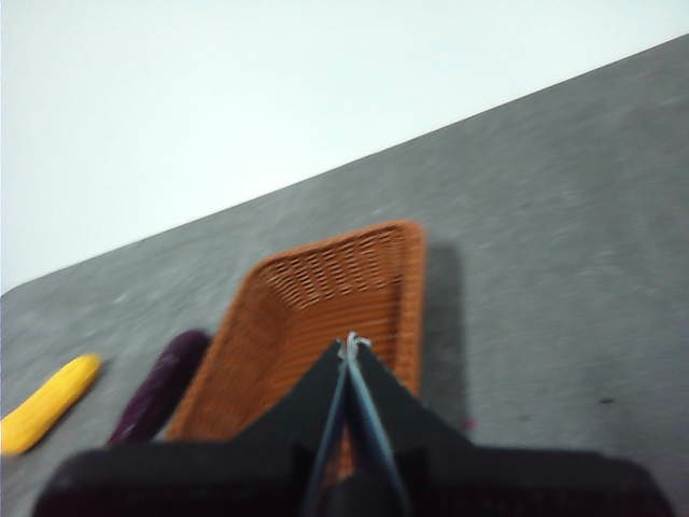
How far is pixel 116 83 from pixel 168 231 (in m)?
0.263

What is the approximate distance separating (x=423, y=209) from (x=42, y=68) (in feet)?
2.007

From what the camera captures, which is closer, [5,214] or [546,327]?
[546,327]

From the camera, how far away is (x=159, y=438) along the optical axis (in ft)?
1.451

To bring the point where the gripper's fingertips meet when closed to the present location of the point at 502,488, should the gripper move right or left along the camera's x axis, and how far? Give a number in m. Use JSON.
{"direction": "right", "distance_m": 0.016}

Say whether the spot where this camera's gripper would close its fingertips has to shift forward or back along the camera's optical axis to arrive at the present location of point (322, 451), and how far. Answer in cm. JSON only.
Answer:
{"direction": "back", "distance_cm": 5.3}

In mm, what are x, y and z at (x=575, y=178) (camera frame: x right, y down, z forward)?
(226, -80, 497)

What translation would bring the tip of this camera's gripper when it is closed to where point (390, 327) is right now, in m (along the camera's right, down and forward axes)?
(0.033, 0.036, 0.290)

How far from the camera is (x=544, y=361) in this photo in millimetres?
346

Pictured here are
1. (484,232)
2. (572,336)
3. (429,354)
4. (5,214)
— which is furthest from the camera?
(5,214)

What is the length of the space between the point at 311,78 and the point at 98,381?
0.489 meters

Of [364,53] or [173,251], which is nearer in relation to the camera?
[364,53]

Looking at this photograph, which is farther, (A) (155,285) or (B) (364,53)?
(A) (155,285)

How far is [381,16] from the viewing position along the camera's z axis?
64.7cm

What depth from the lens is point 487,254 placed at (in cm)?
46.0

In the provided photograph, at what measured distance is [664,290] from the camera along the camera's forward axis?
350 mm

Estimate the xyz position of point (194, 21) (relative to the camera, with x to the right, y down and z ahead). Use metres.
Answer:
(-0.218, -0.325, 0.671)

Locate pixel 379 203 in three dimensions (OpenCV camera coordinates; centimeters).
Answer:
(3.4, -7.1, 63.3)

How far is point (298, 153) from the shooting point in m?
0.778

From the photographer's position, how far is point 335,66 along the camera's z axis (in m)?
0.690

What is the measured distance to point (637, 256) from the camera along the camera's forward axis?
0.384 meters

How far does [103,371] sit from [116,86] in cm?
42.3

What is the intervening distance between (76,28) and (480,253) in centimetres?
64.6

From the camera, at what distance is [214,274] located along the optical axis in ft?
2.200

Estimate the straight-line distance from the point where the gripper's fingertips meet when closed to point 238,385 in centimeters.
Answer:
29.1

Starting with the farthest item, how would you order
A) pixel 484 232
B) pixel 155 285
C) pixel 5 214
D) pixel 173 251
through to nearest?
1. pixel 5 214
2. pixel 173 251
3. pixel 155 285
4. pixel 484 232

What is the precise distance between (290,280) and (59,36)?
0.534 metres
